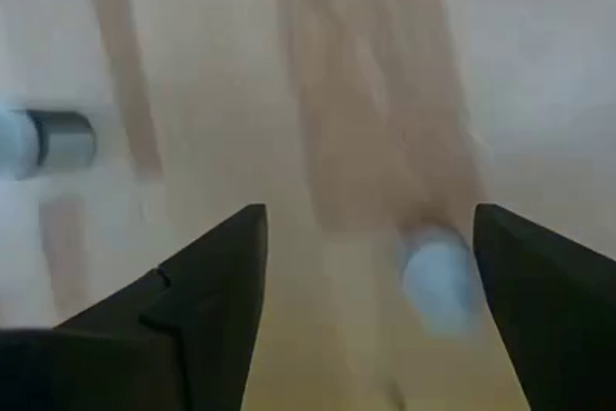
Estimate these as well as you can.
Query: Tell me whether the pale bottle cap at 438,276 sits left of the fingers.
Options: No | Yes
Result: No
